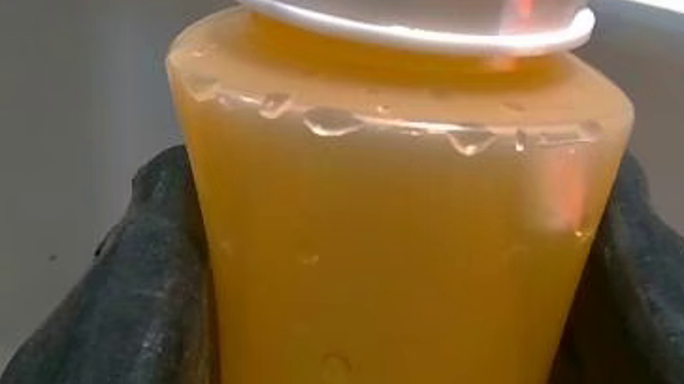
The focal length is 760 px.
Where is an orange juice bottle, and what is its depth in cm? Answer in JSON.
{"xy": [404, 145], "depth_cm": 6.0}
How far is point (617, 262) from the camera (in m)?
0.068
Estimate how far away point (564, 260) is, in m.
0.070
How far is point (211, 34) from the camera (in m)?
0.073
